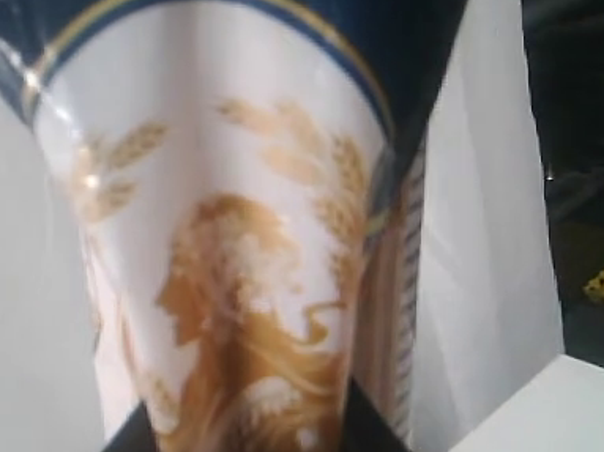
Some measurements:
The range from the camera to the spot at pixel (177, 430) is 3.4 inches.
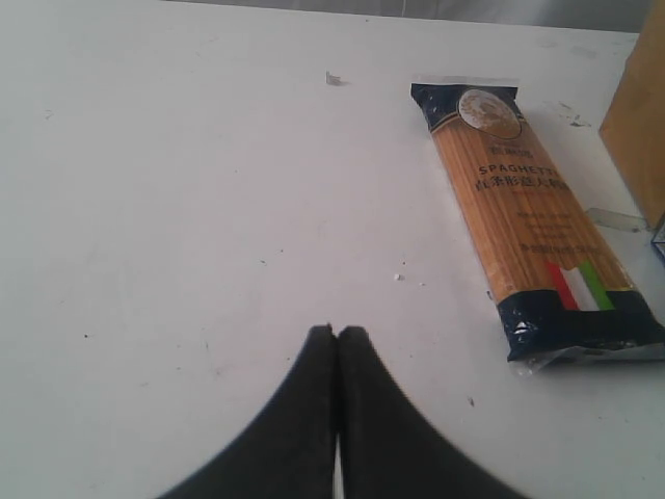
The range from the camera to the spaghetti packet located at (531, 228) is 13.9 inches.
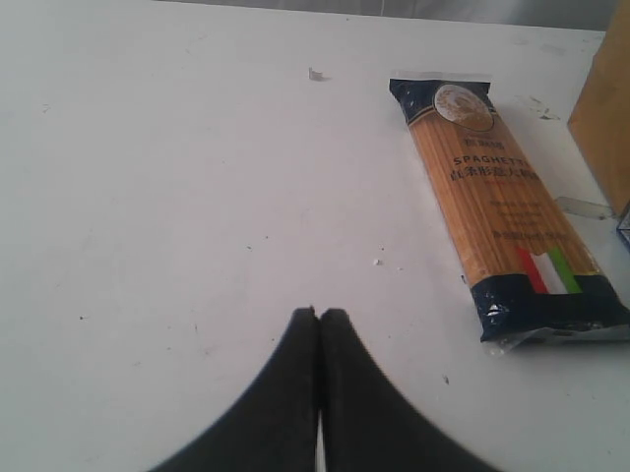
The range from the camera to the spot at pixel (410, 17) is 33.7 inches.
